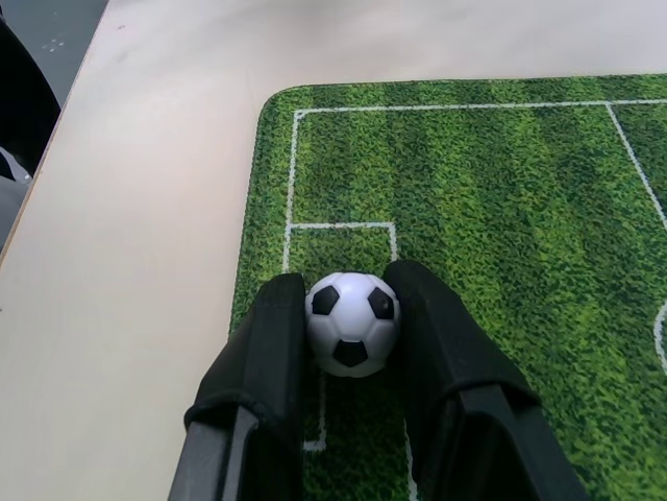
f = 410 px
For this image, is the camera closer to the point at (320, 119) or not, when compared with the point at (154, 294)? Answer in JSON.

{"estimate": false}

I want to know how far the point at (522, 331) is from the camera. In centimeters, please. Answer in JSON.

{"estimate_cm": 10}

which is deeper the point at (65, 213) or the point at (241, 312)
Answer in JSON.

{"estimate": "point at (65, 213)"}

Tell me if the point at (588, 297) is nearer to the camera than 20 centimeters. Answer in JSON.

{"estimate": true}

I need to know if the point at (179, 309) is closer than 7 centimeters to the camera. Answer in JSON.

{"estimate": false}

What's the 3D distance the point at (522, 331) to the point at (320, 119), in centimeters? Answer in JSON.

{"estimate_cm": 9}

